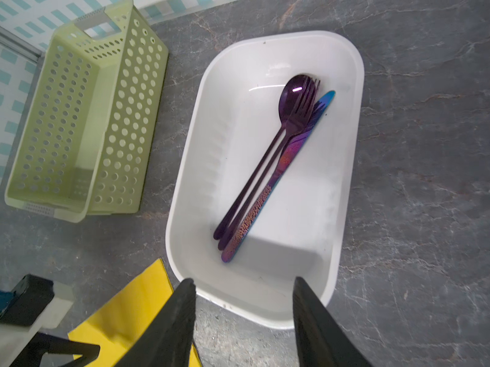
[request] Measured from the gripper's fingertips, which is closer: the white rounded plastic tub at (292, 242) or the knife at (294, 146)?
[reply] the white rounded plastic tub
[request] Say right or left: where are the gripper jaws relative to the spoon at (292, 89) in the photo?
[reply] left
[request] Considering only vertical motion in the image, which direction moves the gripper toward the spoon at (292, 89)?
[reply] up
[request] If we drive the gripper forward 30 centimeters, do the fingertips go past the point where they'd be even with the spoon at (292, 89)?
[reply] yes
